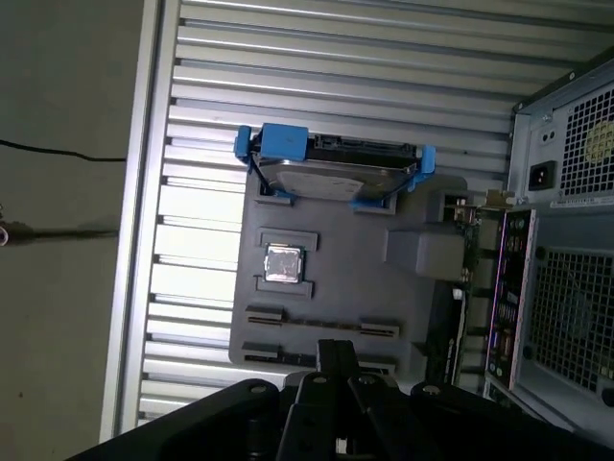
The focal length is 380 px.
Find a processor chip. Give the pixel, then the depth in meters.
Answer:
(283, 265), 0.359 meters

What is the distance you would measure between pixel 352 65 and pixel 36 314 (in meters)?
1.264

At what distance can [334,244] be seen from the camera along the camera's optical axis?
0.369 m

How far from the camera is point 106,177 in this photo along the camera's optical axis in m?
1.173

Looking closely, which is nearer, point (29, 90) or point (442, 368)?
point (442, 368)

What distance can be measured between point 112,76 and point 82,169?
1.002ft

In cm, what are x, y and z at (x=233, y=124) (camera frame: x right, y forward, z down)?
(-7.4, 37.8, -11.0)

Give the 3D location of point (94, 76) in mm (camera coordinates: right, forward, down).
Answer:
(-664, 1169, -493)

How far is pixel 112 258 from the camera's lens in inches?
45.96

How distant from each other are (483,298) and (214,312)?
0.269 meters

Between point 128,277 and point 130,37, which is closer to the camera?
point 128,277

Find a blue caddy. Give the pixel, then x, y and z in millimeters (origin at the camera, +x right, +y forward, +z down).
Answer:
[330, 169], at (14, 230, -39)

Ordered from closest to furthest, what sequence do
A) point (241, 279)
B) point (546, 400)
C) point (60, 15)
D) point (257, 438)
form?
point (257, 438) < point (546, 400) < point (241, 279) < point (60, 15)

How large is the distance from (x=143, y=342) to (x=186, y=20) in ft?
1.073

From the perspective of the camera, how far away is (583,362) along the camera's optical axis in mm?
247

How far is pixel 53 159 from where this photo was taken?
1172 mm

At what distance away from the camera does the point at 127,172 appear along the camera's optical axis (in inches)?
14.42

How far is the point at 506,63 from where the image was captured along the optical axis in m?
0.375

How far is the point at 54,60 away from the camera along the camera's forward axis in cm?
116.8
